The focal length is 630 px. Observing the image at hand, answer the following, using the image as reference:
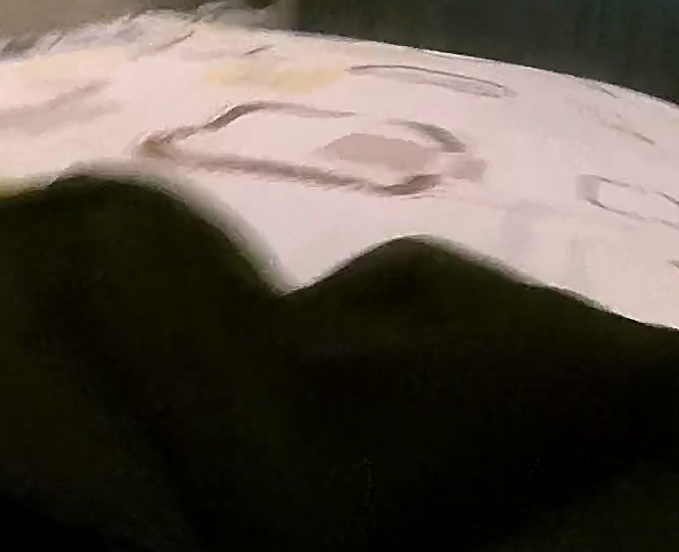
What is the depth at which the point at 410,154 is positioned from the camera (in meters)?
0.56

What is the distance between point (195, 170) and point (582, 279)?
286 millimetres

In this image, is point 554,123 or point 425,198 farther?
point 554,123

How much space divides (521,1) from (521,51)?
0.25 meters

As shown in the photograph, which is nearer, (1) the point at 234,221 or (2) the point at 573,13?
(1) the point at 234,221

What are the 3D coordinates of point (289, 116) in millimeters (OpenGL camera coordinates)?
(-47, 174, -664)

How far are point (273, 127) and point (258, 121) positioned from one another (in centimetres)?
2.6

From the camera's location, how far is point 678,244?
455 mm

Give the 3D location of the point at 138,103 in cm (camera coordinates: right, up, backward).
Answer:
(-22.9, 21.6, -71.3)

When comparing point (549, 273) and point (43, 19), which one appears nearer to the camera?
point (549, 273)

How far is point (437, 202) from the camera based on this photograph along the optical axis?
44.3cm

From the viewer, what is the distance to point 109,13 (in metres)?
1.63

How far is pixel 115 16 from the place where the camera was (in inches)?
65.40

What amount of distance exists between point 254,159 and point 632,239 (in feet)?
0.99

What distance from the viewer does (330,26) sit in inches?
119.38

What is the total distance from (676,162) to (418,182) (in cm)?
49.5

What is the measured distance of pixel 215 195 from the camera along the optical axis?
41.7cm

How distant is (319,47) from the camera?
4.487 feet

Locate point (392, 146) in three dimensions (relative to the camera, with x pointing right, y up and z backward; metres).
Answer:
(0.052, 0.121, -0.580)

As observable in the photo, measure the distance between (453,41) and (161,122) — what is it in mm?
2582

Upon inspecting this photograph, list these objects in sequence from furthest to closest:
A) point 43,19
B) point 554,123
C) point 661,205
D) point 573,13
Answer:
point 573,13, point 43,19, point 554,123, point 661,205

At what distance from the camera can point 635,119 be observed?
40.96 inches

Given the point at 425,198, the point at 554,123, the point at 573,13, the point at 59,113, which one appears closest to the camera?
the point at 425,198
